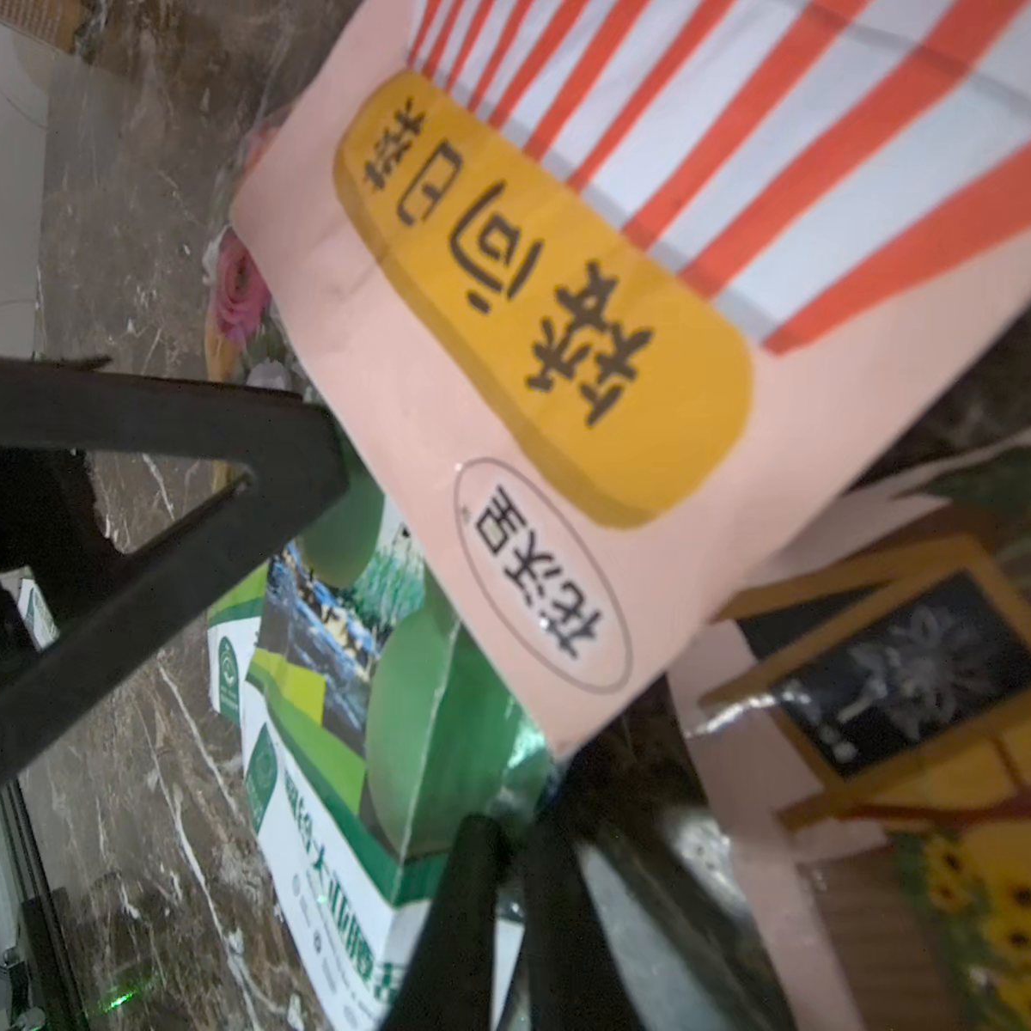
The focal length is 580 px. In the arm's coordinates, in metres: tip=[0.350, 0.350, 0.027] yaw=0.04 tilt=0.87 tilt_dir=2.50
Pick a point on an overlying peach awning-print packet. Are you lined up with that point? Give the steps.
Overlying peach awning-print packet: at (580, 358)
Where the gripper would land if it went straight down: (525, 834)
Offset right in the image ≈ 0.023 m
Offset up in the image ≈ 0.067 m
Image right, in the arm's axes = (cos(yaw), sin(yaw)) = (cos(0.04), sin(0.04)) = (0.999, 0.040)
Image up, in the arm's axes = (-sin(yaw), cos(yaw)) = (-0.040, 0.999)
Move = offset right * image right + offset up * image up = 0.023 * (0.999, 0.040) + 0.067 * (-0.040, 0.999) = (0.020, 0.068) m
New position = tip + move = (0.350, 0.350) + (0.020, 0.068) = (0.370, 0.418) m
Distance to move = sqrt(0.020^2 + 0.068^2) = 0.071 m
Lined up (within 0.02 m)? 0.071 >= 0.02, so no
